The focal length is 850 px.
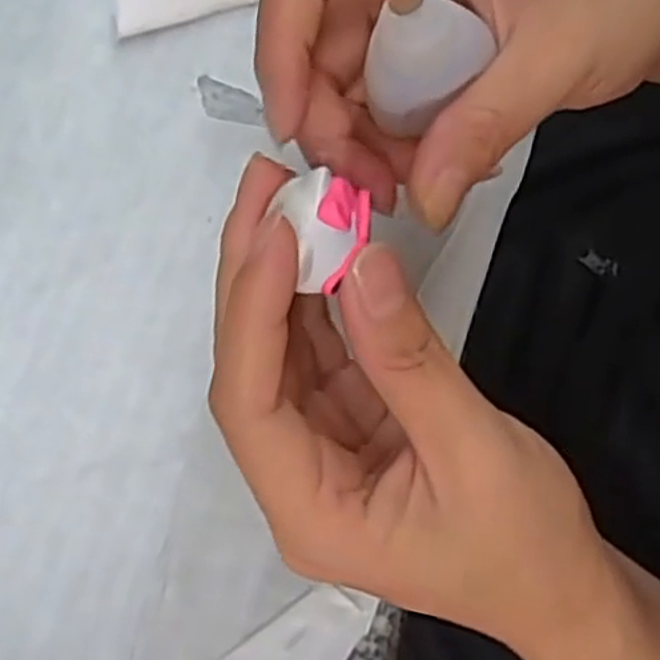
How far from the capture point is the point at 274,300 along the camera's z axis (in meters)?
0.166

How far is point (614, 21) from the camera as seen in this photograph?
19.7 cm

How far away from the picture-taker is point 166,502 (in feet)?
0.917

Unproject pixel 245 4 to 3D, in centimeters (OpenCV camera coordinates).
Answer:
(-3.1, -11.8, 29.2)

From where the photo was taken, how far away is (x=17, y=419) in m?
0.283

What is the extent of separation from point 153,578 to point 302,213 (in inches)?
6.02

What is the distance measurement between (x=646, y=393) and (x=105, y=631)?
0.690 ft

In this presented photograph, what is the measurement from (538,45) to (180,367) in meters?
0.156

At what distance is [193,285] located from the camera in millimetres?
287

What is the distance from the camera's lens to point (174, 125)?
29.1 centimetres

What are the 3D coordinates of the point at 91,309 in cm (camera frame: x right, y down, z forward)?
(-8.2, -0.8, 28.7)

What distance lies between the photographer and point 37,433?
11.13 inches

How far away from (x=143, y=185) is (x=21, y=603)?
0.139 metres

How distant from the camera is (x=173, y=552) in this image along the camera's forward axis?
27.9 cm

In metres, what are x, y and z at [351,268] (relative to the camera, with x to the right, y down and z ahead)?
(0.004, -0.014, 0.177)

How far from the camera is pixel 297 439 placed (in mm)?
176
